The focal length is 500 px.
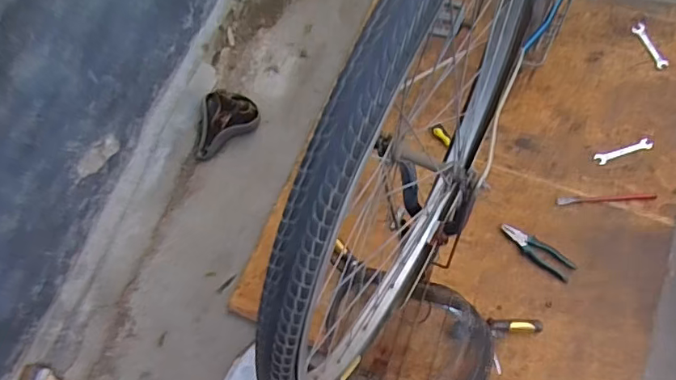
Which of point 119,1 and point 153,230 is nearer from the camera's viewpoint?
point 119,1

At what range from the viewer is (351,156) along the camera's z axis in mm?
280

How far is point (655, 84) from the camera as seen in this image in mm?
1355

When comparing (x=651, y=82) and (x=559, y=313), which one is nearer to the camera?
(x=559, y=313)

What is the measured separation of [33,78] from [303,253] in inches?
42.73

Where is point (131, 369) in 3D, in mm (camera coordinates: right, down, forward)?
(-525, 457, 1282)

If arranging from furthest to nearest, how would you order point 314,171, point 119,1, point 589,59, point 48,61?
point 589,59, point 119,1, point 48,61, point 314,171

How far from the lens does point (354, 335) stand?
0.642m

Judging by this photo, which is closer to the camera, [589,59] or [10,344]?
[10,344]

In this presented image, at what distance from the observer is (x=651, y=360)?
113.4cm

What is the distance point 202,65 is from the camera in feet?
5.116

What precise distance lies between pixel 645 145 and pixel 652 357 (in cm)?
52.1

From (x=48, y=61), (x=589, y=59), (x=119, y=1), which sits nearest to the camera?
(x=48, y=61)

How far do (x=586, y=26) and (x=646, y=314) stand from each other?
81.3cm

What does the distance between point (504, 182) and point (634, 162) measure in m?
0.330

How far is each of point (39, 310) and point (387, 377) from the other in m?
0.915

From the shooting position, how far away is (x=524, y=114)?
4.561ft

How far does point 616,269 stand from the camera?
1191mm

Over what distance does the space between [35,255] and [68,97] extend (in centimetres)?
38.6

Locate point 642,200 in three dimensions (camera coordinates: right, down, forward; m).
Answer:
(0.748, 0.027, 1.241)

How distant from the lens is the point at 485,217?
1.289 metres

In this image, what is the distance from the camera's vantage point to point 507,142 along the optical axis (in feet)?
4.488

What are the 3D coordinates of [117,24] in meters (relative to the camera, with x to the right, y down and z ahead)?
(-0.561, -0.421, 1.287)
